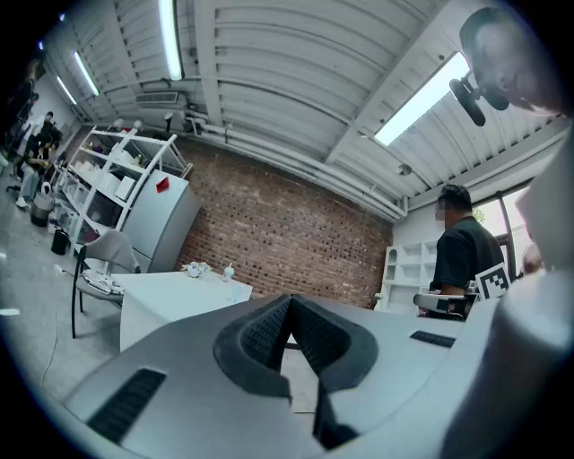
### Quick one: depth of pixel (244, 264)? No need to be exact.
roughly 1.7 meters

### For this image, determine the depth of pixel (218, 172). No need to be exact.
roughly 1.9 meters

### What's the distance between pixel (390, 252) and pixel (239, 264)? No need to be exact.
roughly 2.5 meters

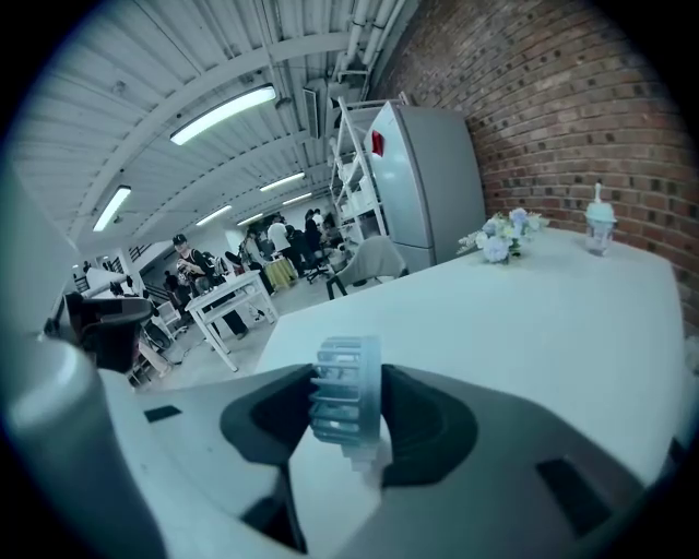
### Quick one: depth of pixel (330, 173)? No need to be exact.
roughly 4.4 meters

### For this image, determine the depth of pixel (382, 167). No need to be exact.
roughly 1.0 meters

### What's the distance between pixel (378, 164) and pixel (227, 221)? No need to be exact.
roughly 5.2 meters

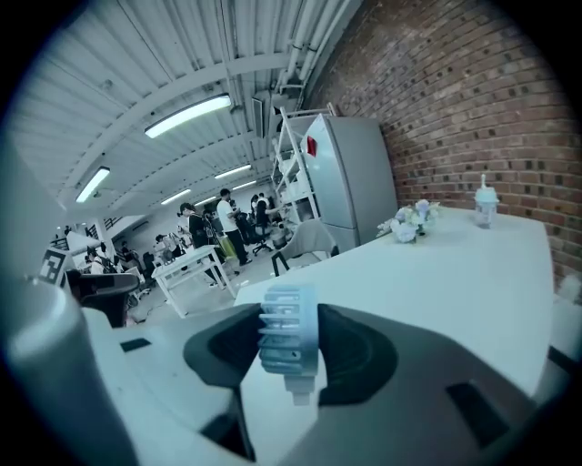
### Quick one: depth of pixel (225, 166)? No need to be exact.
roughly 4.1 meters

### For this image, determine the depth of pixel (249, 226). No need to be exact.
roughly 3.2 meters

### What's the distance between pixel (306, 118) and pixel (326, 278)? No need to be exact.
roughly 1.7 meters

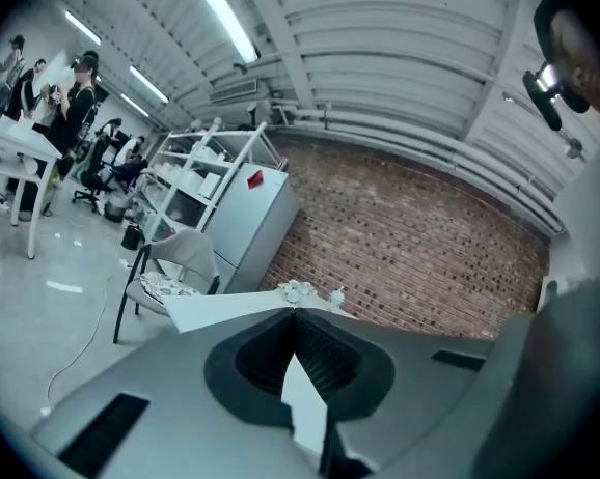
### Quick one: depth of pixel (275, 241)? No need to be exact.
roughly 1.5 meters

### For this image, determine the depth of pixel (191, 117). No need to be exact.
roughly 3.1 meters

### What's the distance between pixel (214, 161) and pixel (414, 168)? No need to be exact.
roughly 2.3 meters

